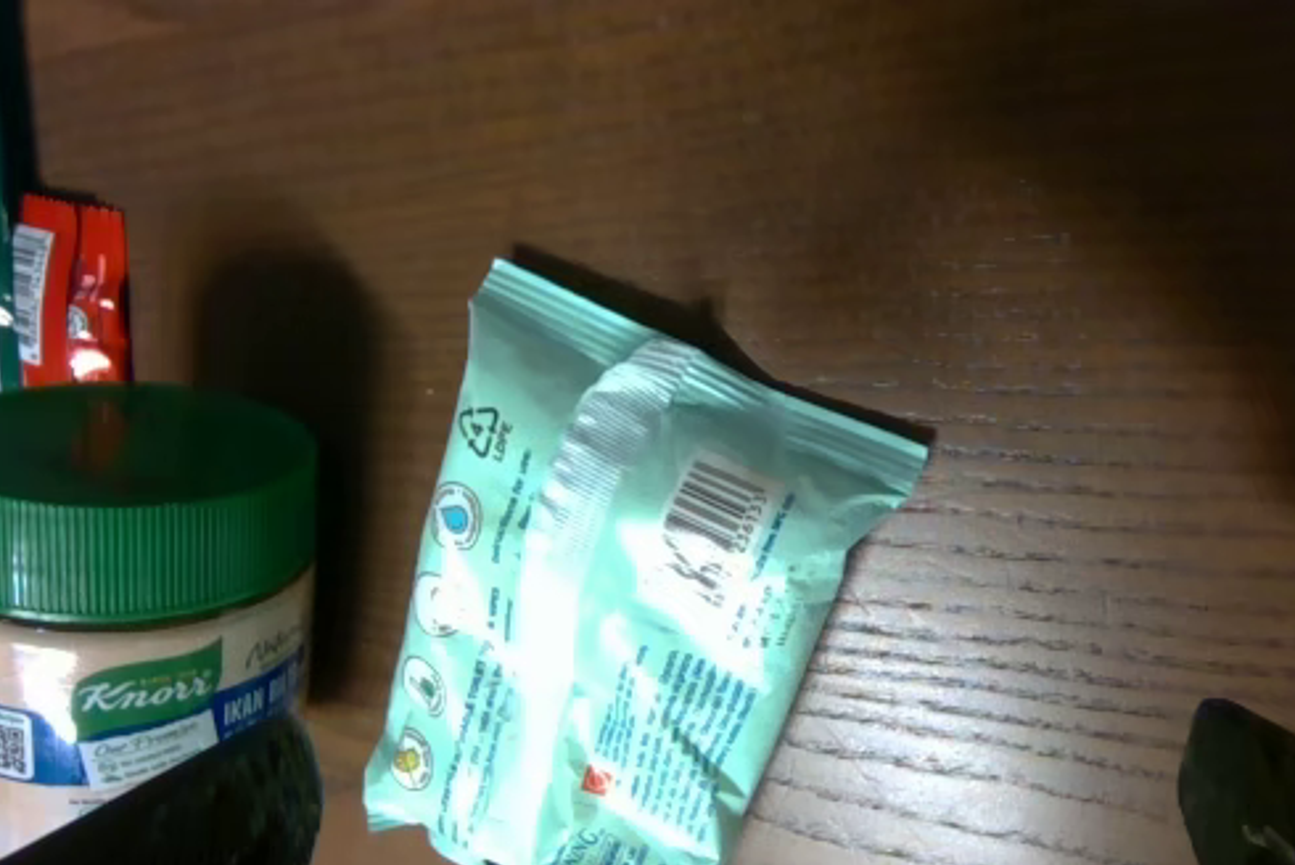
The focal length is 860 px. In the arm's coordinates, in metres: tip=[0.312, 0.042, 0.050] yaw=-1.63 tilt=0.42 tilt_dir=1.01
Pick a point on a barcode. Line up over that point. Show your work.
Barcode: at (35, 239)
Where the gripper would land: (865, 596)
Error right in the picture ≈ -0.206 m
Error up in the picture ≈ 0.063 m
Picture right, in the arm's axes = (cos(yaw), sin(yaw)) = (cos(-1.63), sin(-1.63)) = (-0.059, -0.998)
Picture up, in the arm's axes = (-sin(yaw), cos(yaw)) = (0.998, -0.059)
Move = error right × picture right + error up × picture up = -0.206 × (-0.059, -0.998) + 0.063 × (0.998, -0.059) = (0.075, 0.202) m
Target = tip + move = (0.312, 0.042) + (0.075, 0.202) = (0.387, 0.244) m
Distance to move = √(0.075² + 0.202²) = 0.215 m
Already lined up (within 0.02 m)? 0.215 ≥ 0.02, so no
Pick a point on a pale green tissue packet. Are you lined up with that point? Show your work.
Pale green tissue packet: at (656, 501)
Where the gripper would land: (865, 596)
Error right in the picture ≈ -0.030 m
Error up in the picture ≈ 0.019 m
Picture right, in the arm's axes = (cos(yaw), sin(yaw)) = (cos(-1.63), sin(-1.63)) = (-0.059, -0.998)
Picture up, in the arm's axes = (-sin(yaw), cos(yaw)) = (0.998, -0.059)
Move = error right × picture right + error up × picture up = -0.030 × (-0.059, -0.998) + 0.019 × (0.998, -0.059) = (0.021, 0.029) m
Target = tip + move = (0.312, 0.042) + (0.021, 0.029) = (0.333, 0.071) m
Distance to move = √(0.021² + 0.029²) = 0.036 m
Lined up (within 0.02 m)? 0.036 ≥ 0.02, so no
